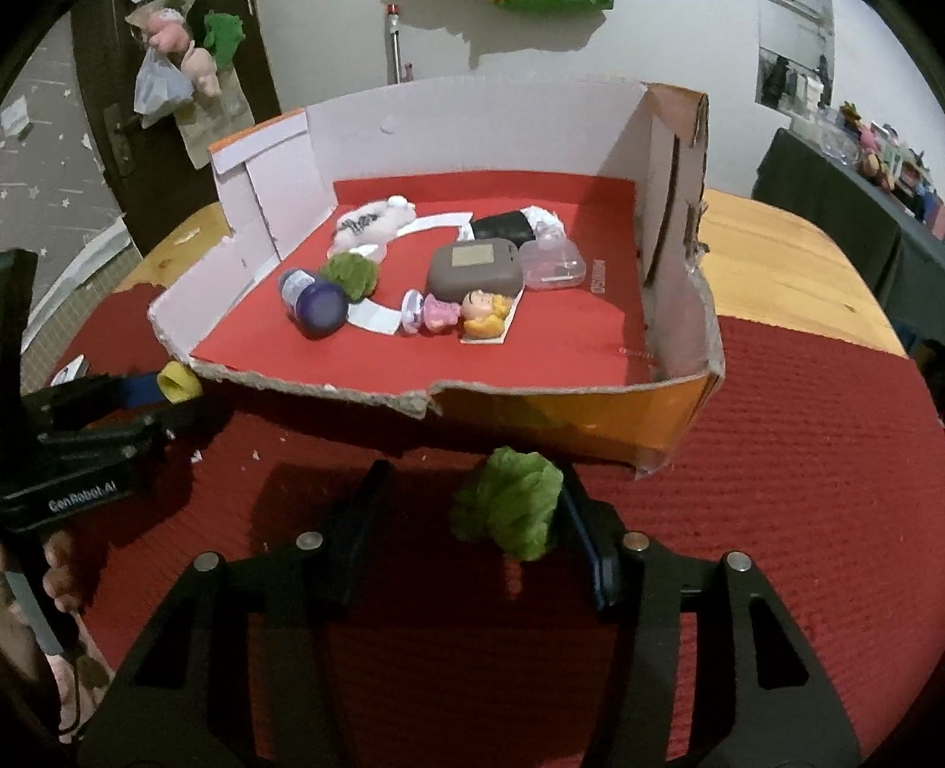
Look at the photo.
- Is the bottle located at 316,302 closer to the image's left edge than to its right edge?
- Yes
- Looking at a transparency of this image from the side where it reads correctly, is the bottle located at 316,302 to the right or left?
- Left
